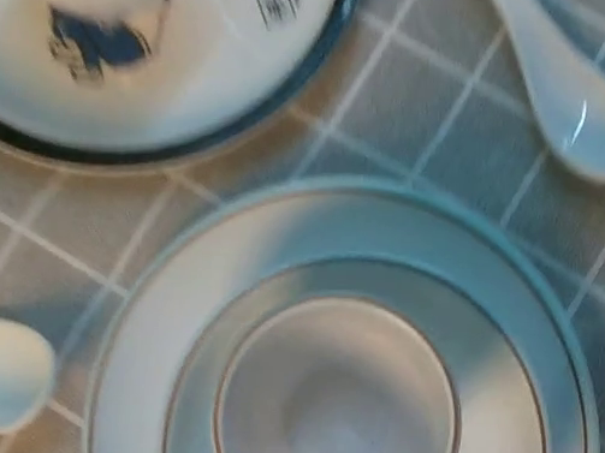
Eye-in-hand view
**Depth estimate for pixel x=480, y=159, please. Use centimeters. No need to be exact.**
Roughly 43 centimeters

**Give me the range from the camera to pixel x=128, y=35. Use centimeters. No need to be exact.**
Roughly 44 centimeters

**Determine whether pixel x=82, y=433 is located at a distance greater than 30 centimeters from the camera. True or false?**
True

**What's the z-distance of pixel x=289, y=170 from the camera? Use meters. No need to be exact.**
Roughly 0.43 meters

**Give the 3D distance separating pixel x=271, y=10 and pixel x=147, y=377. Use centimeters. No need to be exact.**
Roughly 16 centimeters

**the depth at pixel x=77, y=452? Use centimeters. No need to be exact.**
Roughly 41 centimeters

